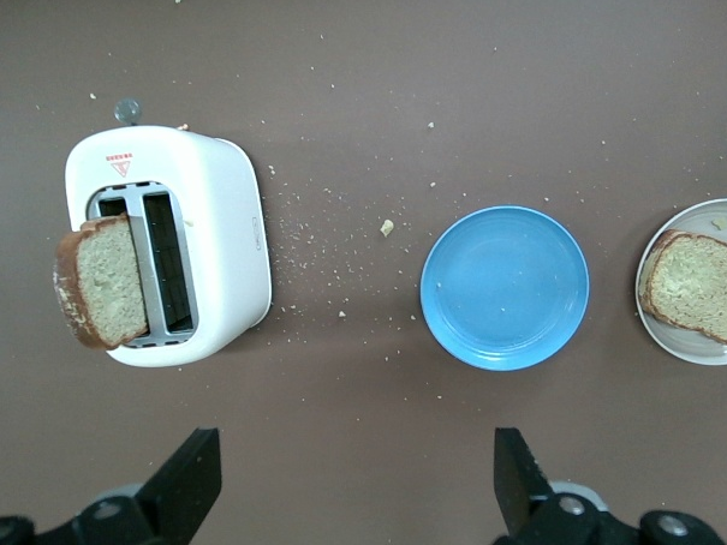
> fingertips to the toaster seen at [185, 187] under 61 centimeters? True or false?
true
> In this wrist-cam shot, is the slice seen at [97, 281] on the left or the right side of the fingers? Answer in a sentence.
Pretty sure it's left.
> Figure out if the end effector must move up or down in its own image frame to point at the slice seen at [97, 281]. Tell me briefly.
Up, as the camera sees it.
> In gripper-forward terms, how far away is the blue plate seen at [506, 281] from the tips in cm? Tell me briefly.
About 40.0 centimeters.
> You're looking through the wrist camera. How would you move to aim straight at the blue plate seen at [506, 281] in cm? Answer in a sentence.
Adjust 15.2 centimeters to the right and 0.4 centimeters up.
